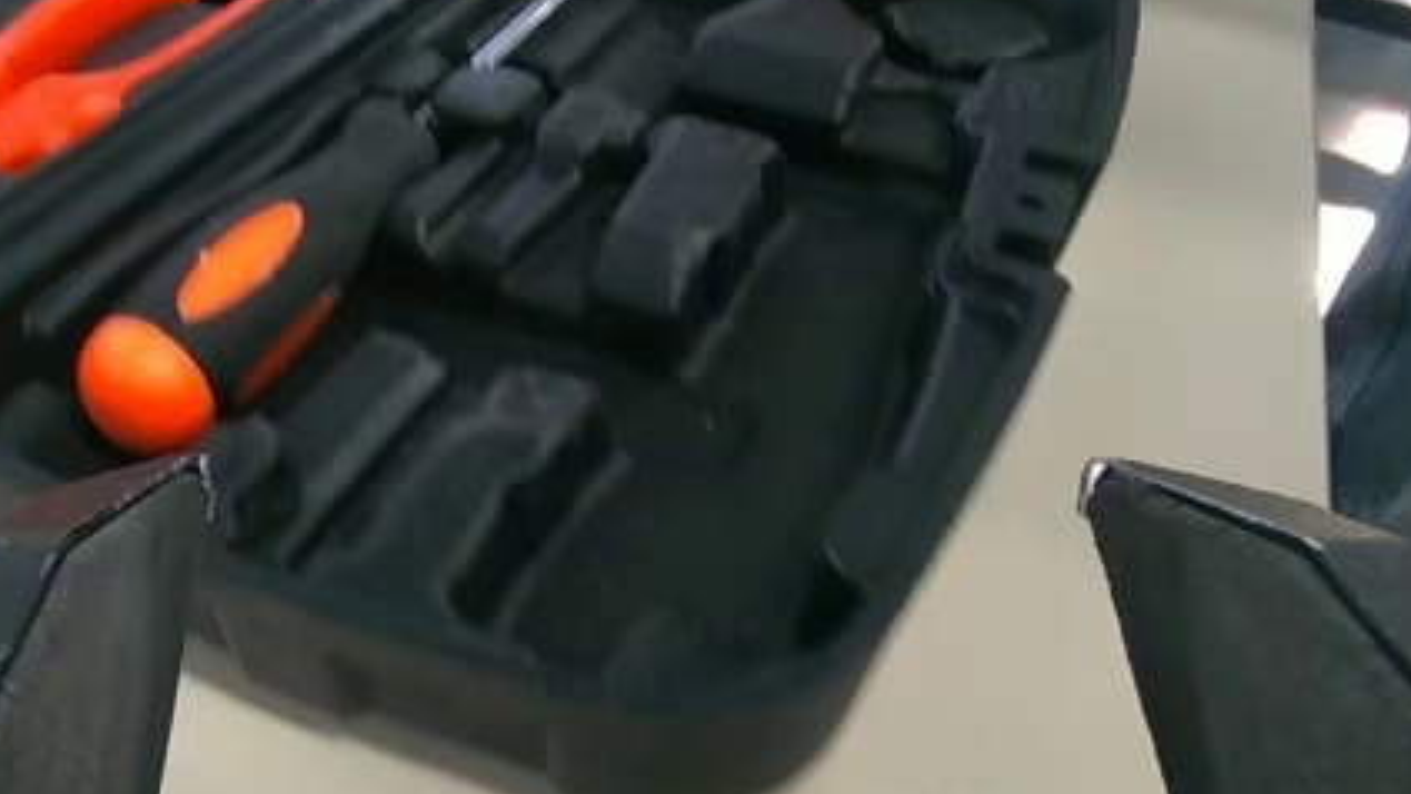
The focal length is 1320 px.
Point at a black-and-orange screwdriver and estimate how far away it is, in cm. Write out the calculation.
Pixel: (225, 311)
Opposite edges: (213, 221), (319, 327)
Apparent size = sqrt((319 - 213)^2 + (327 - 221)^2) = 150 px
Real size: about 2.4 cm
Distance = focal length * real size / apparent size = 1320 * 2.4 / 150 = 21.1 cm
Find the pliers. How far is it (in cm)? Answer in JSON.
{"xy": [1, 105], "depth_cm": 24.0}
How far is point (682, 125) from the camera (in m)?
0.239
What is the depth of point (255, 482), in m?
0.172
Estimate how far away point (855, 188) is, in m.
0.252
